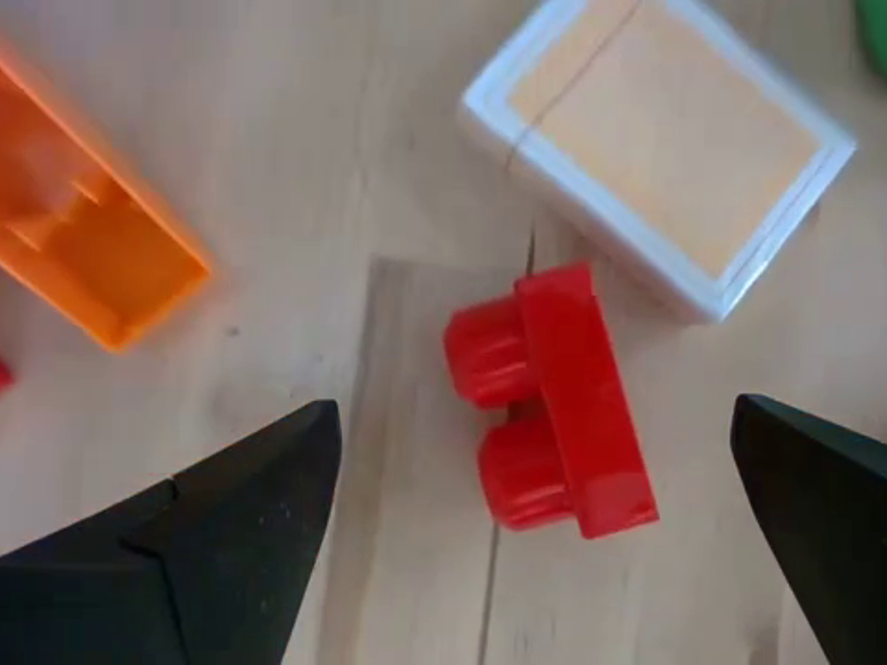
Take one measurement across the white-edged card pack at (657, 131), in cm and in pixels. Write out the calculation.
Real size: about 6.8 cm
Edges: (575, 226), (740, 37)
Size in the image = sqrt((740 - 575)^2 + (226 - 37)^2) = 251 px
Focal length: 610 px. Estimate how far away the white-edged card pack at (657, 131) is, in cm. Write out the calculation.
Depth = focal length * real size / size in the image = 610 * 6.8 / 251 = 16.5 cm
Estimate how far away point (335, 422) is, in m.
0.106
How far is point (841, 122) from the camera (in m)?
0.186
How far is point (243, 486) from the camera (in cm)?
7.3
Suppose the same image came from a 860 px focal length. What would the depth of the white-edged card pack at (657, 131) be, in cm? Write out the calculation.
Depth = focal length * real size / size in the image = 860 * 6.8 / 251 = 23.3 cm
